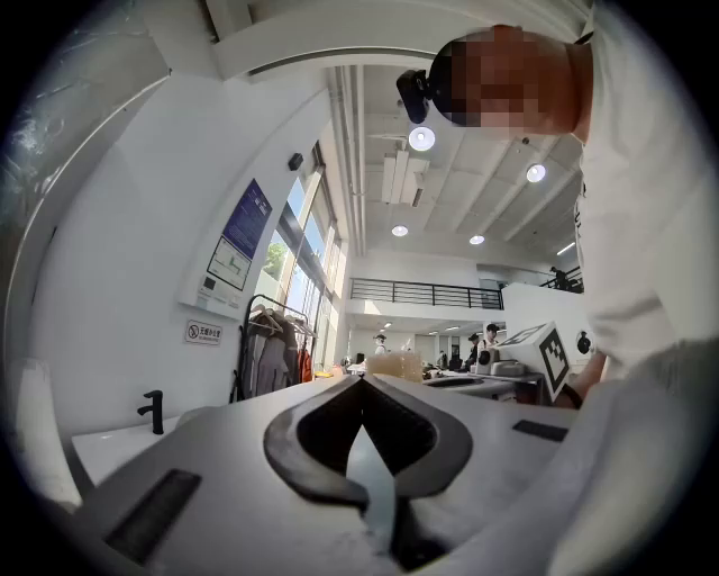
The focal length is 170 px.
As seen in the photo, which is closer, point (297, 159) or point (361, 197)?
point (297, 159)

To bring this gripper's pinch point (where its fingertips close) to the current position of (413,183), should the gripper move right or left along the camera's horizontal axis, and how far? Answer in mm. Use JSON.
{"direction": "right", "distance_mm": 1343}

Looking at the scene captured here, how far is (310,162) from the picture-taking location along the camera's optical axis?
2.68 m

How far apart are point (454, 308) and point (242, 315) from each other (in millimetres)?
5898

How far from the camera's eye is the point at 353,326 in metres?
6.02

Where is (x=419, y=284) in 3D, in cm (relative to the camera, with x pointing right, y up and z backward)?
(205.1, 25.9, -559.4)

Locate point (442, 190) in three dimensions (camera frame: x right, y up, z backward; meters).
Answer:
(2.453, 3.017, -4.303)

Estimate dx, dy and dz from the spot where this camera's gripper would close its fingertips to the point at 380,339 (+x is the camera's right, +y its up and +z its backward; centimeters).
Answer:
(47.1, -106.6, -374.8)

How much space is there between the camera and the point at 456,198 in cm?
445.5

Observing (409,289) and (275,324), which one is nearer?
(275,324)

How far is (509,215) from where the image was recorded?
4.45 m

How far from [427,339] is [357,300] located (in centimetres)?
332.9

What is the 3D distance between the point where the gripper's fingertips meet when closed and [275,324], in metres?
1.19

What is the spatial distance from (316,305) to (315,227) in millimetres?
1709

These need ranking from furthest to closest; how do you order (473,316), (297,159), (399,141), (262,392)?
(473,316) → (399,141) → (297,159) → (262,392)

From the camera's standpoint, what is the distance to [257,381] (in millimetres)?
1062

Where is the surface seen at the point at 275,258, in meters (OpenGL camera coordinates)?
(-1.049, 0.418, -1.955)

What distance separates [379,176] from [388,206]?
1.14 m

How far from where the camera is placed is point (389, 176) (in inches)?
145.46

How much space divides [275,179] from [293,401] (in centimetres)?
158.1

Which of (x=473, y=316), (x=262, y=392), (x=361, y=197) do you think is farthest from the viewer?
(x=473, y=316)

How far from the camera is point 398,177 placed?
3.67 m

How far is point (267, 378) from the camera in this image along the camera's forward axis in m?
1.06

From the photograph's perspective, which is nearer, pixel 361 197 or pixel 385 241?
pixel 361 197

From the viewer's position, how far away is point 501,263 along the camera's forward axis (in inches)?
217.53

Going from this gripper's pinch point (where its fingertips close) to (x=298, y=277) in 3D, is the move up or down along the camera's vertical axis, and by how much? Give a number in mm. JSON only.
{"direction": "up", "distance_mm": 281}

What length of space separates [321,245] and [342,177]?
1.67m
